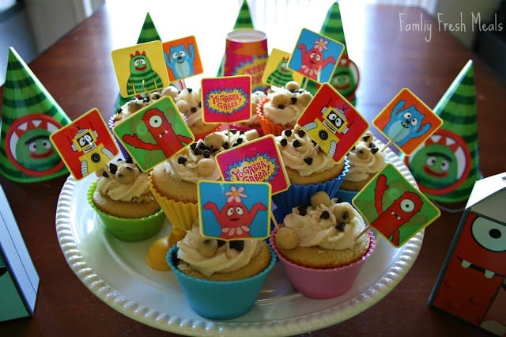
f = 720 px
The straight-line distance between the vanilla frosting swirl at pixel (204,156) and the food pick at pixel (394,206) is 15.5 cm.
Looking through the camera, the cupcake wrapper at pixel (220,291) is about 50.0 cm away.
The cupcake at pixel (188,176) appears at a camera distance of 56.2 cm.
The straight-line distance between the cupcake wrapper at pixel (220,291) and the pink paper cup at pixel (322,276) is 7.5 cm.
